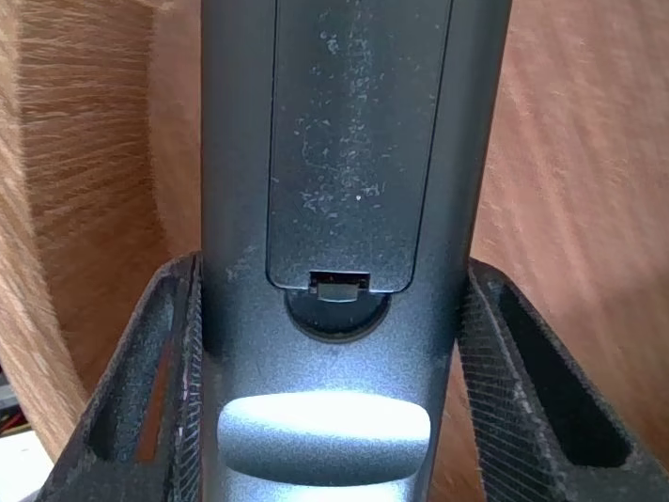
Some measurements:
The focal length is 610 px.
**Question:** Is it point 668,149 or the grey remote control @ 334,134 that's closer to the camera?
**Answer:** grey remote control @ 334,134

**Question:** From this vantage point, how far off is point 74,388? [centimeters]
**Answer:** 15.5

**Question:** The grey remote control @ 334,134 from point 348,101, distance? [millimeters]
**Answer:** 5

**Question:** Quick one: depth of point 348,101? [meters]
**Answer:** 0.092

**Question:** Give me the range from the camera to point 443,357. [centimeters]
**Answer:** 10.7

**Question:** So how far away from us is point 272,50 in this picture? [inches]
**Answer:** 3.5

